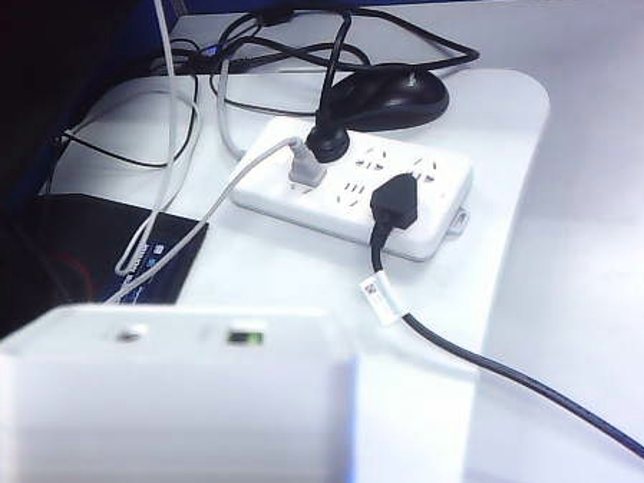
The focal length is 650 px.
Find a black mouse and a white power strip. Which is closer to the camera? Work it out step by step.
Black mouse: pixel (370, 102), depth ~ 56.4 cm
White power strip: pixel (334, 207), depth ~ 50.7 cm
Comparison: 50.7 < 56.4
Closer: white power strip
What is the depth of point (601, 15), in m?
0.675
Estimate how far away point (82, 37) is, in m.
0.494
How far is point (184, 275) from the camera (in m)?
0.536
